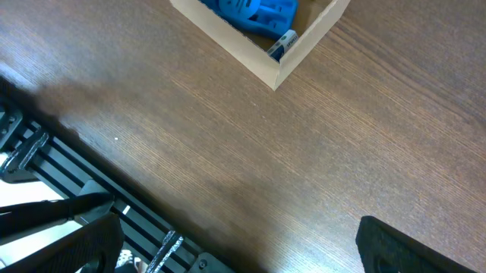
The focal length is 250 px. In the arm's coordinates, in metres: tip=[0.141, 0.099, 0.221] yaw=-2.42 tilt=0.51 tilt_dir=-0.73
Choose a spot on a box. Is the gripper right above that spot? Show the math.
Box: at (328, 14)
Spot straight below the gripper: (253, 175)
Offset right in the picture ≈ 0.076 m
Offset up in the picture ≈ 0.168 m
Picture right, in the arm's axes = (cos(yaw), sin(yaw)) = (cos(-2.42), sin(-2.42)) = (-0.751, -0.661)
Picture up, in the arm's axes = (-sin(yaw), cos(yaw)) = (0.661, -0.751)
Move = offset right × picture right + offset up × picture up = 0.076 × (-0.751, -0.661) + 0.168 × (0.661, -0.751) = (0.054, -0.176) m
Target = tip + move = (0.141, 0.099) + (0.054, -0.176) = (0.195, -0.077) m
Length of the move = √(0.054² + (-0.176)²) = 0.184 m
Lined up (within 0.02 m)? 0.184 ≥ 0.02, so no
